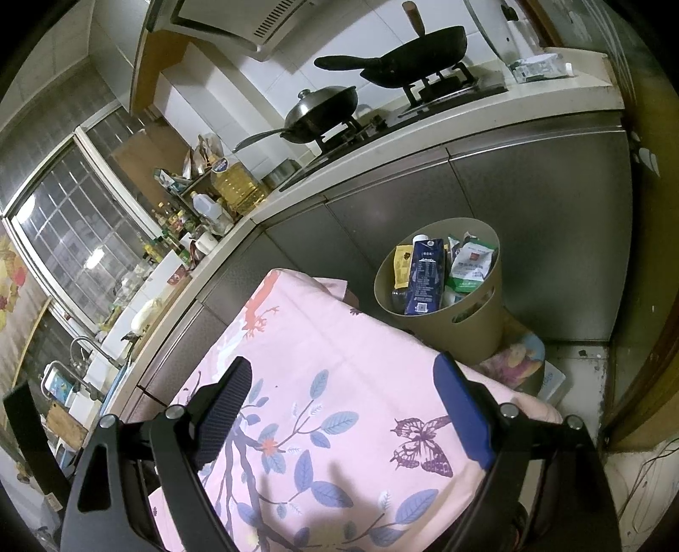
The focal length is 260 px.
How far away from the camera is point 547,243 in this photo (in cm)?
40.8

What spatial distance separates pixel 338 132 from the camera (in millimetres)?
776

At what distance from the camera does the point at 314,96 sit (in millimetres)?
650

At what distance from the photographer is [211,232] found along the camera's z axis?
1.072m

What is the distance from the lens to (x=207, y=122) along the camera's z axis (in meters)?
0.989

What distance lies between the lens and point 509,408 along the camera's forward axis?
69mm

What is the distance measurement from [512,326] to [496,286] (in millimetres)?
177

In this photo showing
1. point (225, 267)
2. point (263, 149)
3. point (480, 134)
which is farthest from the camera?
point (263, 149)

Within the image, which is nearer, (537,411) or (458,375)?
(458,375)

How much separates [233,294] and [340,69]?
79.0 cm

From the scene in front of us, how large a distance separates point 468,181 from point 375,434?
0.452m

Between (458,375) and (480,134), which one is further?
(480,134)

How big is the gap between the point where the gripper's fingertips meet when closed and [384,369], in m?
0.156

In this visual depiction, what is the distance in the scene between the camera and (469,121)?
32.4cm

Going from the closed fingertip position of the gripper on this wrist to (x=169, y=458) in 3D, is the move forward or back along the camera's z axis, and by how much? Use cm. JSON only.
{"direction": "back", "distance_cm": 8.0}

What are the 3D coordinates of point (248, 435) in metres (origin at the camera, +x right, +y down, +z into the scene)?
(-0.135, 0.209, 0.317)

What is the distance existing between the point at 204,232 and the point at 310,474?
1129 mm

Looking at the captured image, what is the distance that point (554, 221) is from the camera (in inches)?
14.41

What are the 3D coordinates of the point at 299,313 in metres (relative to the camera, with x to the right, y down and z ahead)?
(-0.073, 0.039, 0.443)

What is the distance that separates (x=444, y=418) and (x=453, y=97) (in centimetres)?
58.5

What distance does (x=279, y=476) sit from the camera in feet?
0.809

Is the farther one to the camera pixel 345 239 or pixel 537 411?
pixel 345 239

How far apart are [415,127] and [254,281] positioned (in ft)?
2.527

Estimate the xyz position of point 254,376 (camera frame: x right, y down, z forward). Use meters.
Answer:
(-0.147, 0.145, 0.406)

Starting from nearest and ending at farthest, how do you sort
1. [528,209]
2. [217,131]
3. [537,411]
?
1. [537,411]
2. [528,209]
3. [217,131]

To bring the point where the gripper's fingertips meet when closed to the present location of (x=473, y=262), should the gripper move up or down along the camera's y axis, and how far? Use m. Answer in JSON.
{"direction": "up", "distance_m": 0.077}

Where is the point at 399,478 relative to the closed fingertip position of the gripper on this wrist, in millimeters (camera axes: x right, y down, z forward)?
(50, 131, 55)
